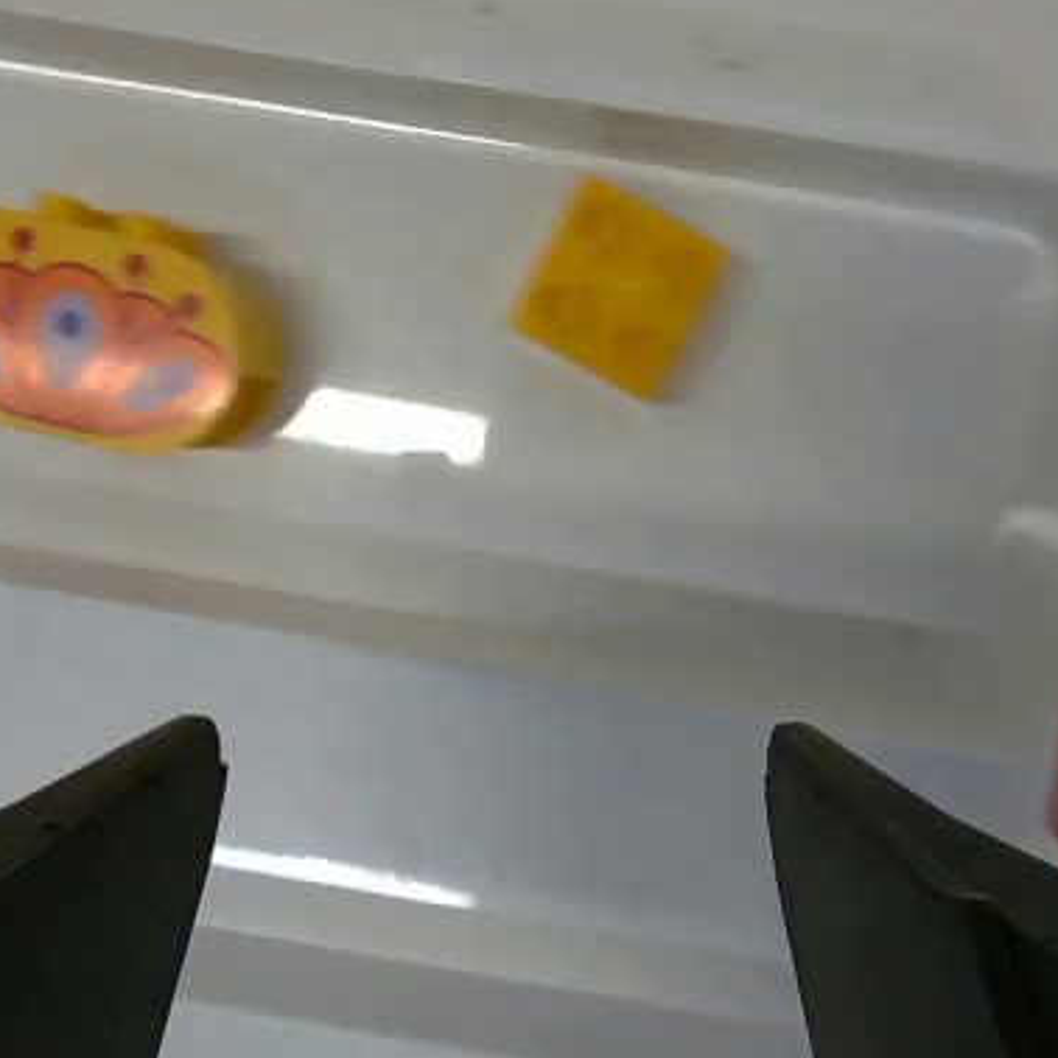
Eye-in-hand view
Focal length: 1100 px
[request] The yellow brick at (622, 289) less wide than 8 centimetres?
a: No
b: Yes
[reply] b
